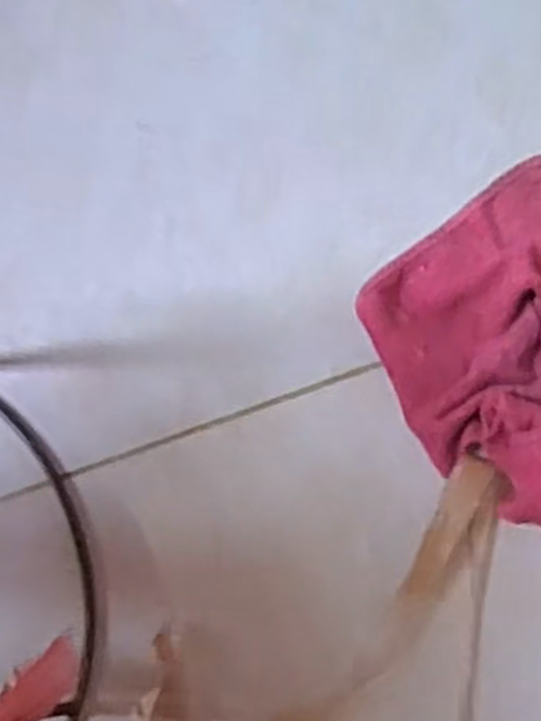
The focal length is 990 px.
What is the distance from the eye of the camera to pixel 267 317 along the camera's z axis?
0.506 meters

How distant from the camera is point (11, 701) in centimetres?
31.7

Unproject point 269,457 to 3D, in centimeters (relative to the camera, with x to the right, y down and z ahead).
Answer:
(0.0, 4.8, 48.5)

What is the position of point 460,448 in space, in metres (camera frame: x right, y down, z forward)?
(0.091, 0.042, 0.463)

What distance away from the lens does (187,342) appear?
1.665 ft

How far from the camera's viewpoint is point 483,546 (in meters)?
0.461

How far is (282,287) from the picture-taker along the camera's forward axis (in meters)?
0.509

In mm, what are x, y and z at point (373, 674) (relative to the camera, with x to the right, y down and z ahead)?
(49, 149, 456)

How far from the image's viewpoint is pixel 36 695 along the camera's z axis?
324 millimetres

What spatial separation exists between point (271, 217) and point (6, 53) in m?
0.174

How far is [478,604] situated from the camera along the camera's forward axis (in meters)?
0.458

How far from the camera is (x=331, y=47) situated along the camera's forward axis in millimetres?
529

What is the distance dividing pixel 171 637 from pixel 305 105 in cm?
28.0

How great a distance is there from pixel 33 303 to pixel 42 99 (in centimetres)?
11.3

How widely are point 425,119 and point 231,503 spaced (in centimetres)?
22.1

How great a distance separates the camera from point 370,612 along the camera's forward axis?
0.461 metres

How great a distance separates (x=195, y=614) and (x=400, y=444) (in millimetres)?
128

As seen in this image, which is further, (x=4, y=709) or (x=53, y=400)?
(x=53, y=400)

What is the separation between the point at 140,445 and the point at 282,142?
6.85 inches

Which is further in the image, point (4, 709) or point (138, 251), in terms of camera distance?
point (138, 251)
